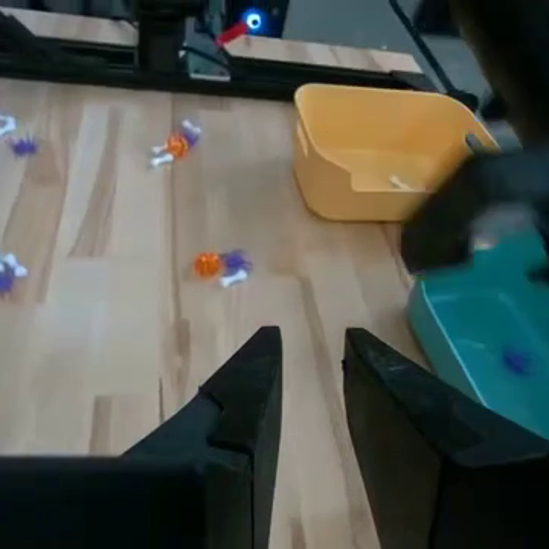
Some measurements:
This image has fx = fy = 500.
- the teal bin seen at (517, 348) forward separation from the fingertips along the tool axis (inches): 11.0
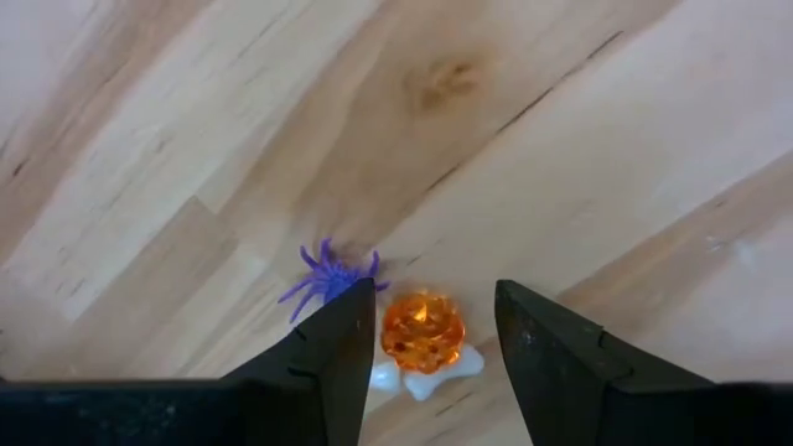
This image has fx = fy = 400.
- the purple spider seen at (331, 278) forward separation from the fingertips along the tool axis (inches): 0.3
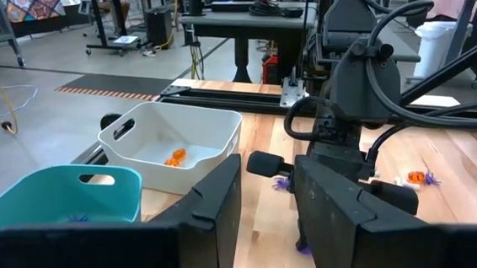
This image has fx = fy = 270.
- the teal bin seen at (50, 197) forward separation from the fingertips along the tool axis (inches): 7.4
